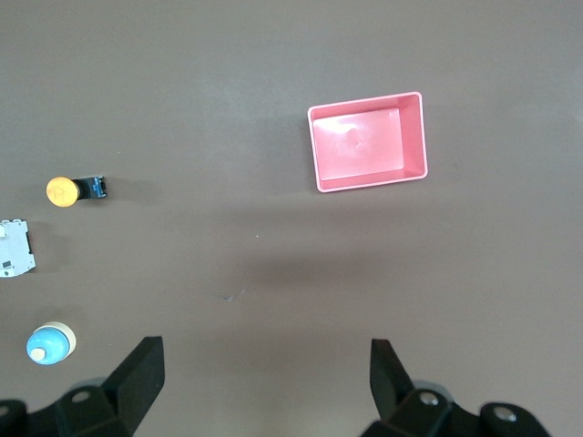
### How wide do my fingers need to spread to hold the yellow round cap in centimetres?
Approx. 3.9 cm.

### Work out how far the yellow round cap @ (64, 193) is from the pink box @ (367, 140). In centimetres, please.
Approx. 41.7 cm.

### Camera distance of the pink box in centimetres?
Approx. 51.5 cm.

